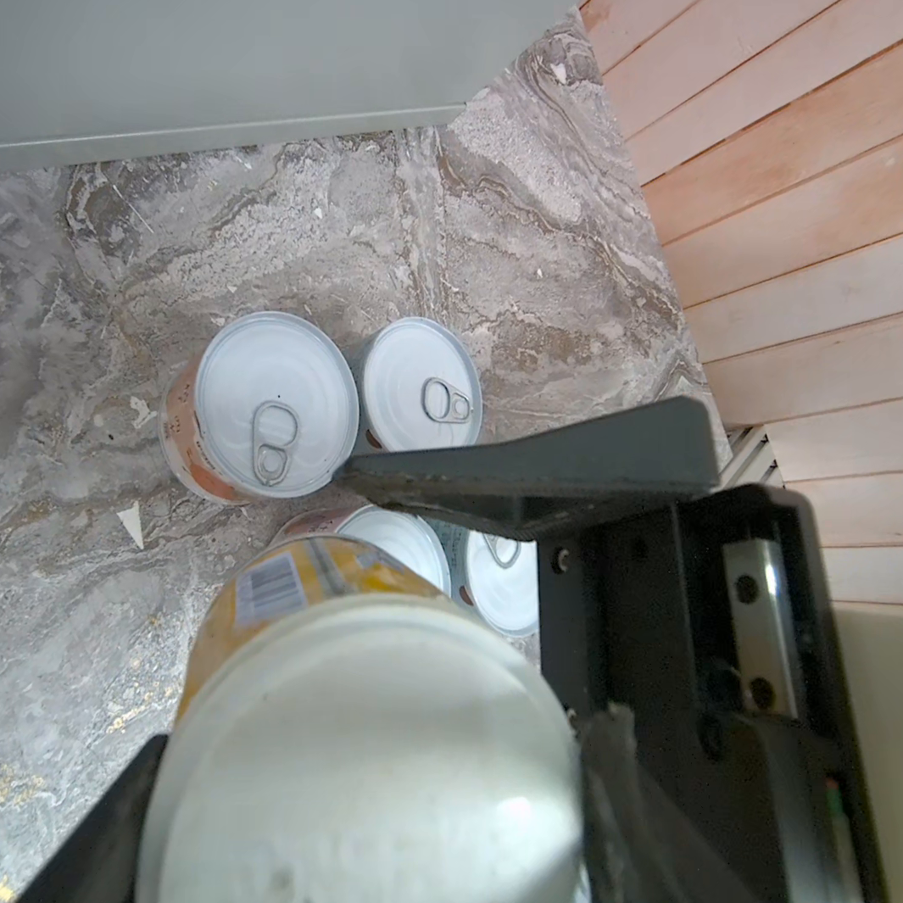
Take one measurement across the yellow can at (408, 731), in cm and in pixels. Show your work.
Actual span ~ 5.8 cm
Opposite edges: (172, 731), (571, 731)
Span in pixels = 571 - 172 = 399 px
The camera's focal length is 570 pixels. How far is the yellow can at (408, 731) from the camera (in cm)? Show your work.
Distance = focal length * actual span / span in pixels = 570 * 5.8 / 399 = 8.3 cm
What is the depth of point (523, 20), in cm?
31.8
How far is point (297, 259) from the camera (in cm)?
32.9
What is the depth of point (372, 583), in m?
0.10
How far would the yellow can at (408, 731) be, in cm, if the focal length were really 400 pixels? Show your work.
Distance = focal length * actual span / span in pixels = 400 * 5.8 / 399 = 5.8 cm
